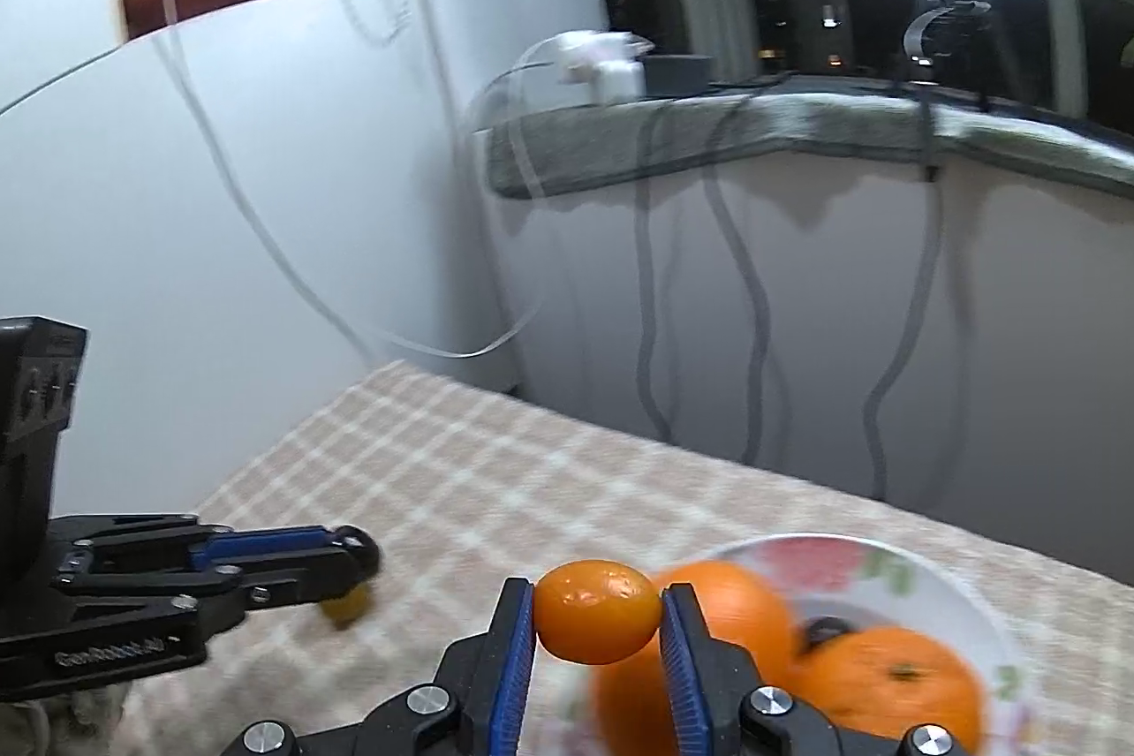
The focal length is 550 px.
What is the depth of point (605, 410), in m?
0.63
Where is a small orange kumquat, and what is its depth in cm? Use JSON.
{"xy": [598, 624], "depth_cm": 10.9}
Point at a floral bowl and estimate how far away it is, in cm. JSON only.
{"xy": [978, 601], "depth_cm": 17.2}
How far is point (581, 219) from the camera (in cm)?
48.4
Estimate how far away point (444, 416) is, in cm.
40.8
